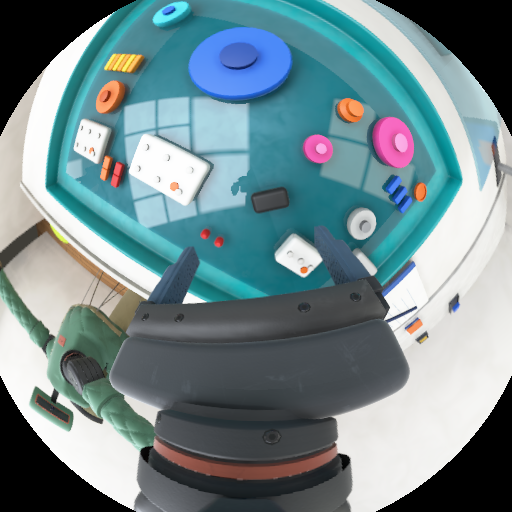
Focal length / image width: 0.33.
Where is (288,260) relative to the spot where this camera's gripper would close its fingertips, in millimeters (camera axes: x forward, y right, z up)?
(156, 62, -18)

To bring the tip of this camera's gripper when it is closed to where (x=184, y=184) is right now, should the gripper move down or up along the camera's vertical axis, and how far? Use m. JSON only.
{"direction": "up", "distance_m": 0.103}

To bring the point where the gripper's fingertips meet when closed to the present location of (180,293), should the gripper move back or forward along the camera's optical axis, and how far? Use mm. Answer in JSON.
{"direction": "back", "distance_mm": 36}

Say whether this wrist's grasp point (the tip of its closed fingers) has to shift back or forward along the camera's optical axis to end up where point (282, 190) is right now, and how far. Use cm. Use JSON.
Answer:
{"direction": "forward", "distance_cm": 9.4}

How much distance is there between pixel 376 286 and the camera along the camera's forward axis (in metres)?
0.070

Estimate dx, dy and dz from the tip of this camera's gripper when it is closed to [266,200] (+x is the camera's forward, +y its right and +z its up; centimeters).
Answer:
(10.3, 1.9, 7.7)

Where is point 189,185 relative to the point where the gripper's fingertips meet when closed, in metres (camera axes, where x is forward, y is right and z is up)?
(0.085, -0.102, 0.101)

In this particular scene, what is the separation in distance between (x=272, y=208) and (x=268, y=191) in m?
0.028

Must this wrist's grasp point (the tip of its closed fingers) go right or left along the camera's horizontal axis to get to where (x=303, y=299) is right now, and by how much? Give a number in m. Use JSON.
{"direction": "right", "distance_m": 0.020}

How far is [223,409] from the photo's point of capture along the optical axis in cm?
2.8

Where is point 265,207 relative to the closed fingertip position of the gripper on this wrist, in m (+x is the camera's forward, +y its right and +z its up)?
(0.109, 0.017, 0.067)

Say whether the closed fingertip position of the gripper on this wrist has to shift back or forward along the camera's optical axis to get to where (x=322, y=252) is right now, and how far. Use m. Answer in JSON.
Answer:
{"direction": "back", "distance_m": 0.027}

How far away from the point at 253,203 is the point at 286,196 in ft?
0.174

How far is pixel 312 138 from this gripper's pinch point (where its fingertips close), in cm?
19.6

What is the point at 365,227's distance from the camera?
10.51 inches

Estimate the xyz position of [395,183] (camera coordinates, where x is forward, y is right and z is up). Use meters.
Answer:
(0.227, 0.267, 0.139)

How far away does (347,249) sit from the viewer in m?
0.103

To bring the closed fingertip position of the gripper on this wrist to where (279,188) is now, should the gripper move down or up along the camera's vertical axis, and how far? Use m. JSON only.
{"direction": "up", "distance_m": 0.095}

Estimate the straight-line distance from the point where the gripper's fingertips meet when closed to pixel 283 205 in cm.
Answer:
13.6

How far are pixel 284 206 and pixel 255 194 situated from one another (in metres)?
0.050
